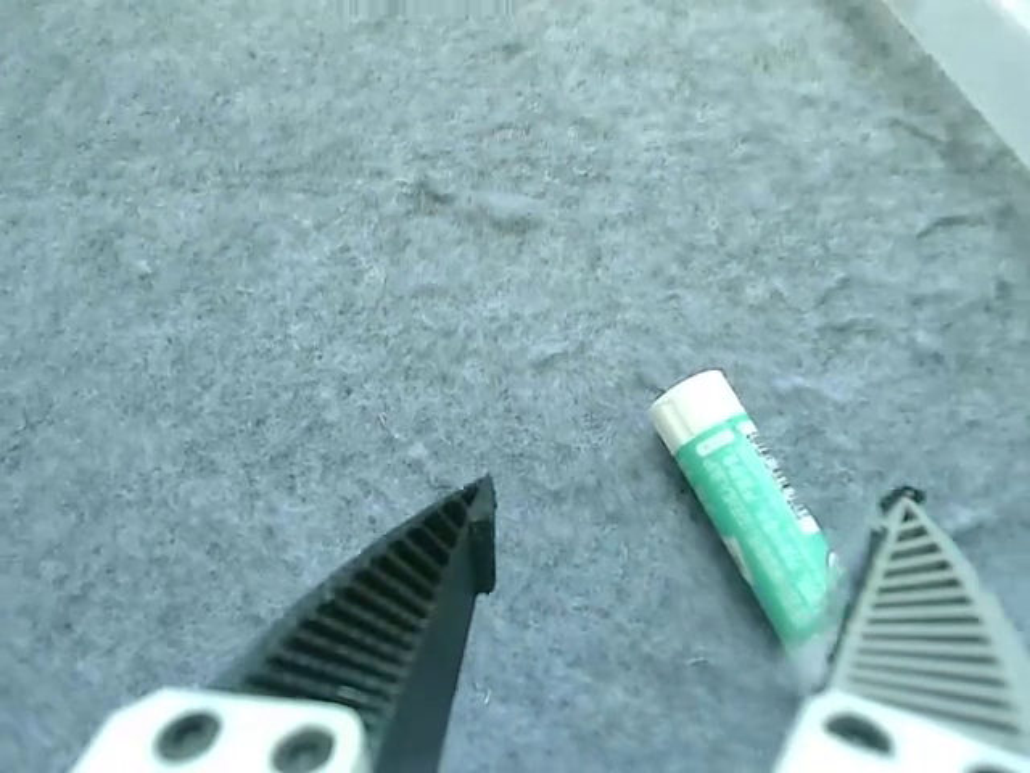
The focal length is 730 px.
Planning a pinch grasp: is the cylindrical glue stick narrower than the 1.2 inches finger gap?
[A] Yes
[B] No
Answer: [A] Yes
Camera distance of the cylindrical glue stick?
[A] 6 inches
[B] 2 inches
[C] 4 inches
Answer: [A] 6 inches
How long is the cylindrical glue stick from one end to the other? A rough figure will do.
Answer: 2 inches
